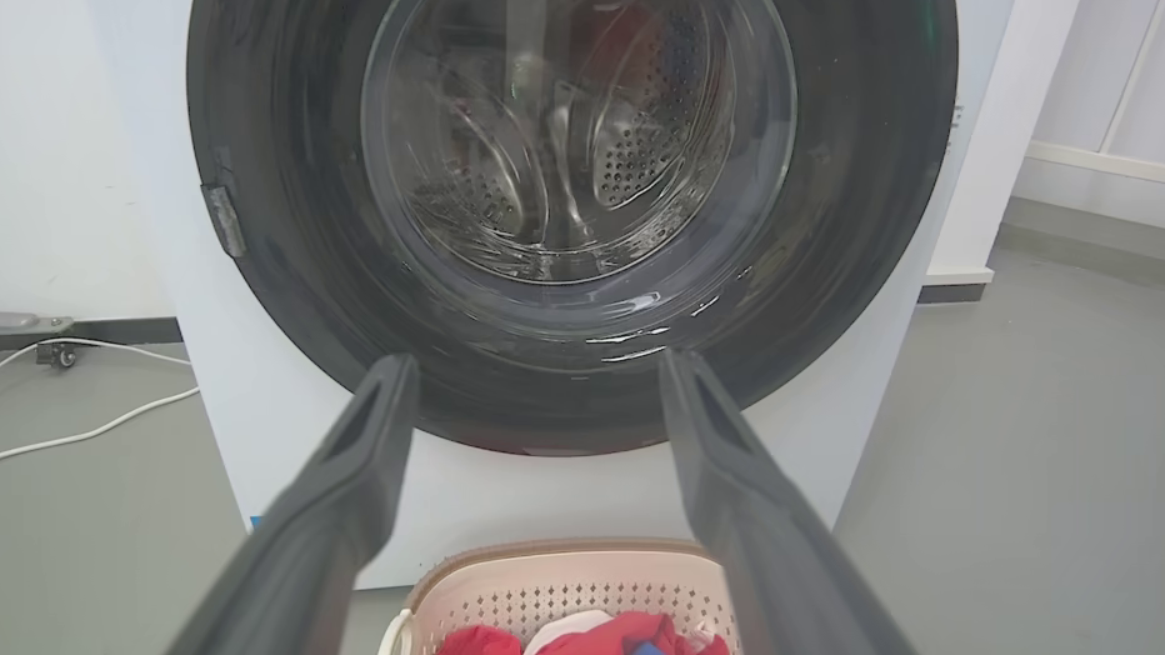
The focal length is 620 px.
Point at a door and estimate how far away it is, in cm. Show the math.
Position in the image: (273, 145)
Edges: (200, 175), (929, 175)
Span in pixels = 929 - 200 = 729 px
Physical span ≈ 48.0 cm
Depth = focal length · physical span / span in pixels = 620 · 48.0 / 729 = 40.8 cm
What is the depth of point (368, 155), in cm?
43.1
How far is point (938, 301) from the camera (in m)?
1.27
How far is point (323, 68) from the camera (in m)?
0.38
